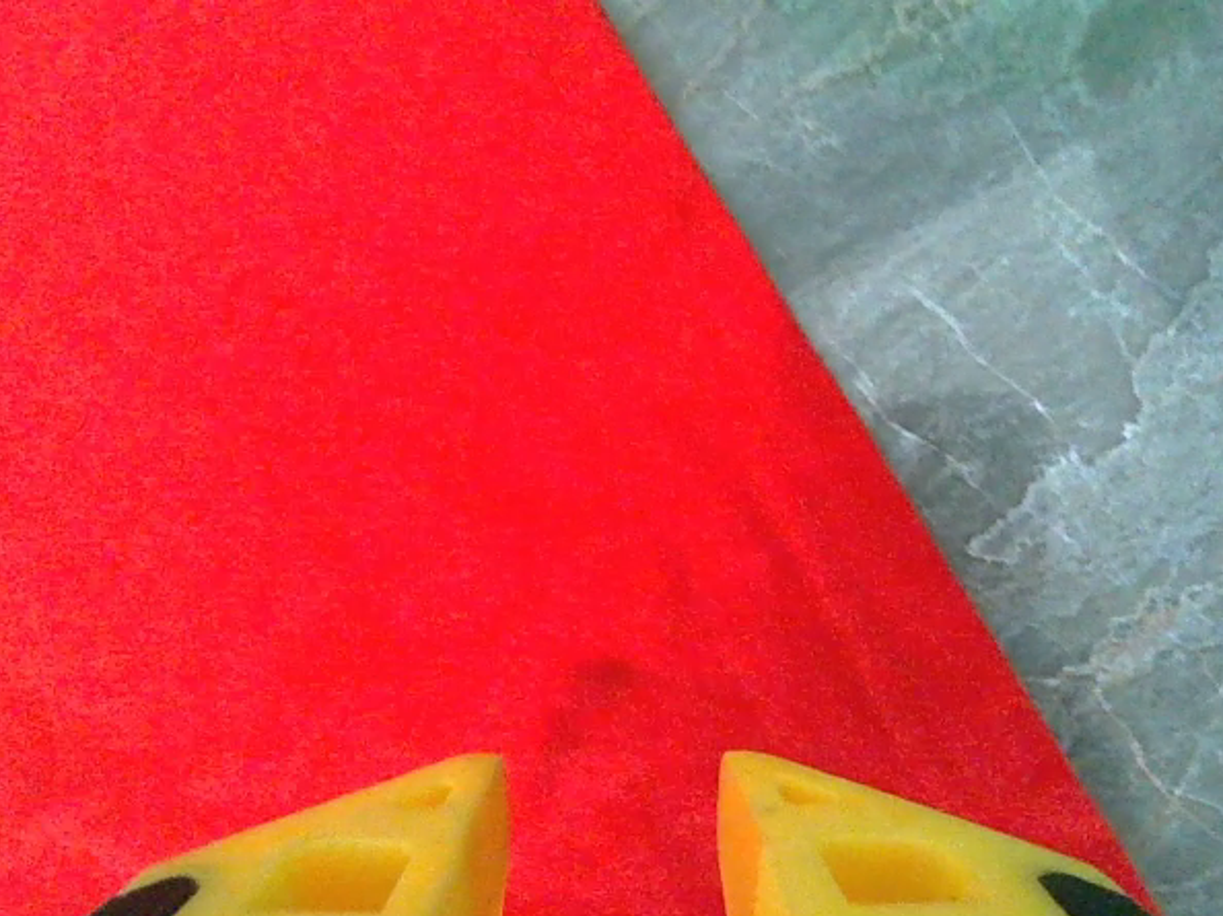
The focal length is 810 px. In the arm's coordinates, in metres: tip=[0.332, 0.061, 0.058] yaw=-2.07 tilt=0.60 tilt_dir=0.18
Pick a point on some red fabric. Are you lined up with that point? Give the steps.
Red fabric: pixel (398, 431)
Going straight down, the gripper lands at: (711, 704)
Error right in the picture ≈ -0.059 m
Error up in the picture ≈ 0.046 m
Picture right, in the arm's axes = (cos(yaw), sin(yaw)) = (cos(-2.07), sin(-2.07)) = (-0.479, -0.878)
Picture up, in the arm's axes = (-sin(yaw), cos(yaw)) = (0.878, -0.479)
Move = error right · picture right + error up · picture up = -0.059 · (-0.479, -0.878) + 0.046 · (0.878, -0.479) = (0.069, 0.030) m
Target = tip + move = (0.332, 0.061) + (0.069, 0.030) = (0.401, 0.091) m
Length of the move = √(0.069² + 0.030²) = 0.075 m
Lined up (within 0.02 m)? 0.075 ≥ 0.02, so no
